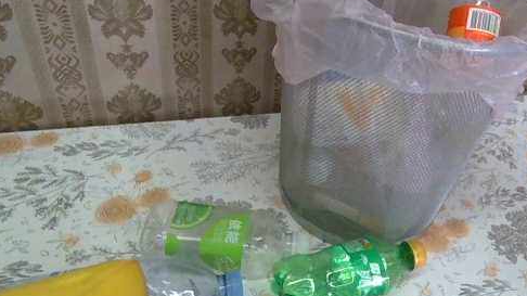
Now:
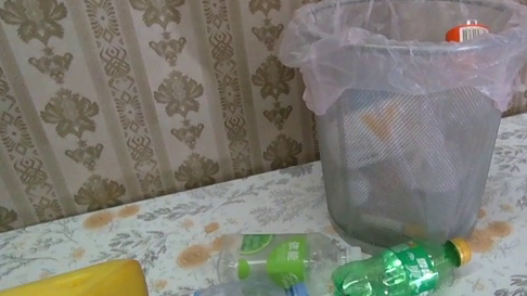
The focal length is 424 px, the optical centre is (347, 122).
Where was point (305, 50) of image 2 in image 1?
[285, 6]
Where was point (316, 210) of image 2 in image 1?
[265, 174]
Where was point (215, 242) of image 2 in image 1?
[144, 196]
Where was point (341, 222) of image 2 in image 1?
[291, 197]
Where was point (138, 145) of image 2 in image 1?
[62, 65]
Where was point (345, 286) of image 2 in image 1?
[286, 284]
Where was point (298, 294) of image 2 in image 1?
[232, 284]
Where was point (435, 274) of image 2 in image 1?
[385, 279]
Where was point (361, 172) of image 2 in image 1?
[325, 153]
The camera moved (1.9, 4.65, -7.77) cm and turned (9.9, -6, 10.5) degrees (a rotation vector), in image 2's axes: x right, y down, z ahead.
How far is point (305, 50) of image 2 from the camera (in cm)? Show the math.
Same point in image 1: (285, 6)
Lens distortion: small
Corrected for the turn = (285, 6) rotated by (-9.9, 6, -10.5) degrees = (318, 91)
Shift in y = 91 - 50 = 41 px
Pixels from centre = 91 - 122 = -31 px
Depth = (focal length * move down - pixels from centre * move ahead) / shift = (424 * 4.65 - (-31) * (-7.77)) / 41 = (1971.6 - 240.87) / 41 = 1730.73 / 41 = 42.2 cm
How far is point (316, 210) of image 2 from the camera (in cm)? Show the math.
Same point in image 1: (265, 174)
Lens distortion: small
Corrected for the turn = (265, 174) rotated by (-9.9, 6, -10.5) degrees = (326, 260)
Shift in y = 260 - 210 = 50 px
Pixels from centre = 260 - 122 = 138 px
Depth = (focal length * move down - pixels from centre * move ahead) / shift = (424 * 4.65 - 138 * (-7.77)) / 50 = (1971.6 - (-1072.26)) / 50 = 3043.86 / 50 = 60.9 cm
